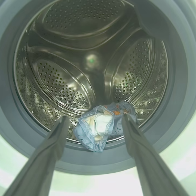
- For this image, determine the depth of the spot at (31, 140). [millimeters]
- about 249 millimeters
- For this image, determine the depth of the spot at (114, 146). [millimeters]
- about 304 millimeters
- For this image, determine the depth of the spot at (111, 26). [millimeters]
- about 463 millimeters
